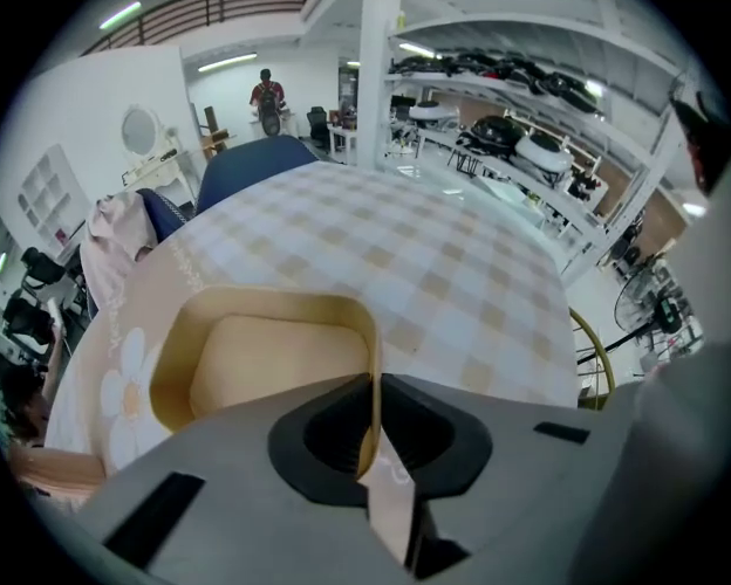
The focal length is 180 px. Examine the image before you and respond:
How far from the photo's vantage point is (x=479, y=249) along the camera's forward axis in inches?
8.07

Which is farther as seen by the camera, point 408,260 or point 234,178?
point 234,178

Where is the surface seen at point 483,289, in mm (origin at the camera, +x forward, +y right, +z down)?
(169, 126, -3)

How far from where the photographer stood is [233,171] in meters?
0.335

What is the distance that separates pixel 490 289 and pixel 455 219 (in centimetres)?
13.3

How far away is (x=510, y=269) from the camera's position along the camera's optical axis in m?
0.188

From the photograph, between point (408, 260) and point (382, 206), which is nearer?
point (408, 260)

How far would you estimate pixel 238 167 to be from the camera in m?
0.340

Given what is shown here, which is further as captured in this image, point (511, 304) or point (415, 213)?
point (415, 213)

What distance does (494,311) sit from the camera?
0.156 metres

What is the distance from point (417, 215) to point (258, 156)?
17.93 inches

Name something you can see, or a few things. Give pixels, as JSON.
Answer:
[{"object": "container", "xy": [266, 360]}]

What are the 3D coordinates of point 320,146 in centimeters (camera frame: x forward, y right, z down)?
(310.9, -98.2, -313.0)

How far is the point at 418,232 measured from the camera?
22.1 cm

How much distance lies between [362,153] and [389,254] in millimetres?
2040

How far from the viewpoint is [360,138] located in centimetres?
150.4

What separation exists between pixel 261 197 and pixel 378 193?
21.0 cm

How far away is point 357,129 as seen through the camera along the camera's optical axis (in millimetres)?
1429
